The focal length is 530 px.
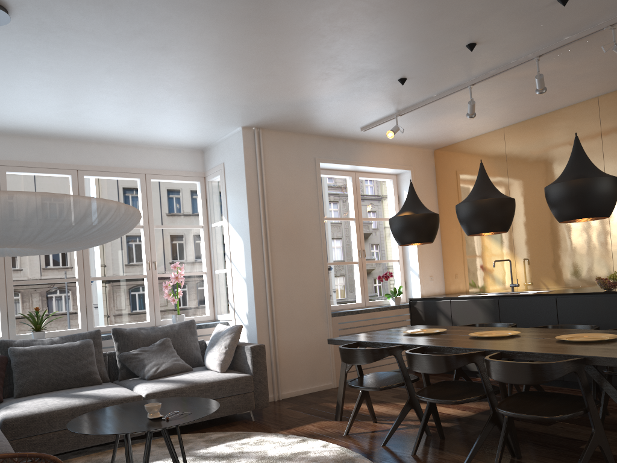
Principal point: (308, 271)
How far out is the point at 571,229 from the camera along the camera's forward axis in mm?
5563

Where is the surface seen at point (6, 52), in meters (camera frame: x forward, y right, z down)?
(3.45, -1.95, -1.42)

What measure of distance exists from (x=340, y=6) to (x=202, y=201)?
11.0 ft

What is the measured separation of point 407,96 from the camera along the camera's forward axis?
4.87m

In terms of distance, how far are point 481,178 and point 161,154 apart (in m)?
3.59

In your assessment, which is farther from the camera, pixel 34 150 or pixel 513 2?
pixel 34 150

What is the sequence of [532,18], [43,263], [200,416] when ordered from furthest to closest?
[43,263] → [532,18] → [200,416]

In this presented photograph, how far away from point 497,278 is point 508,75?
8.39ft

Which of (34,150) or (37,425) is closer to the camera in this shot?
(37,425)

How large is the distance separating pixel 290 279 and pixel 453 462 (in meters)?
2.82

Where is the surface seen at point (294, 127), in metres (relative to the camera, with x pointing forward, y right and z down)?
(5.55, -0.15, -1.50)

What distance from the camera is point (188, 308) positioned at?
53.8 m

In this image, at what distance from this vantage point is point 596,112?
5.30 metres

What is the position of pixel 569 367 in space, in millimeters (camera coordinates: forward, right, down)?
(2668, 1308, 480)

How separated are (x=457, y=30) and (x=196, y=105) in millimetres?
2258

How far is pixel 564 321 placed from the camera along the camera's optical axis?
494cm

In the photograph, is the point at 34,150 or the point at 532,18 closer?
the point at 532,18

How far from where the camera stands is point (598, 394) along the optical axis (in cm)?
383

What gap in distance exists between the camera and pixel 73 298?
53970 millimetres

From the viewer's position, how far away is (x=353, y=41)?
3661 mm

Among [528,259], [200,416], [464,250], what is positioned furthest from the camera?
[464,250]

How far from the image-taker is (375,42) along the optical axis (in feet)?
12.2

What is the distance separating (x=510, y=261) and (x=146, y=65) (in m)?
4.31
